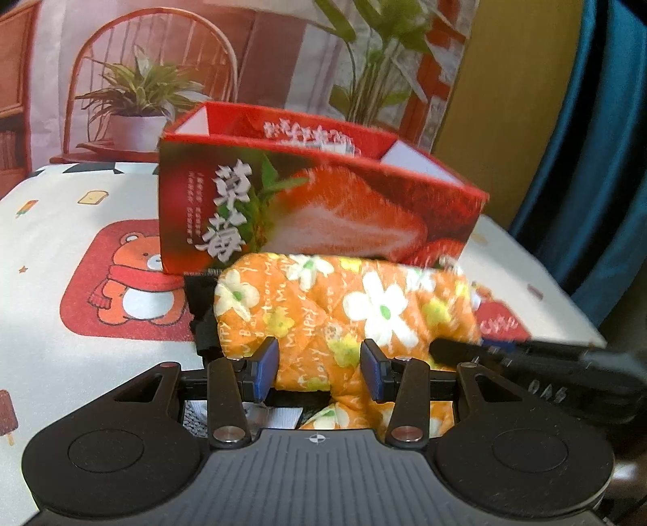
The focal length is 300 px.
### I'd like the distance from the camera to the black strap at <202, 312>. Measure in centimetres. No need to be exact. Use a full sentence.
The black strap at <202, 312> lies at roughly 20 centimeters from the camera.

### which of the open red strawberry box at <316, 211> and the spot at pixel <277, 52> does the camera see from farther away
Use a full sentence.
Of the open red strawberry box at <316, 211> and the spot at pixel <277, 52>, the one with the larger depth is the spot at pixel <277, 52>.

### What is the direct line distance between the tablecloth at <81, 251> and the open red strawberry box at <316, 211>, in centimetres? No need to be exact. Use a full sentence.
distance from the tablecloth at <81, 251> to the open red strawberry box at <316, 211> is roughly 25 centimeters

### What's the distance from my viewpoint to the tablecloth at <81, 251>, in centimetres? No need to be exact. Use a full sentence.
The range from the camera to the tablecloth at <81, 251> is 25 centimeters.

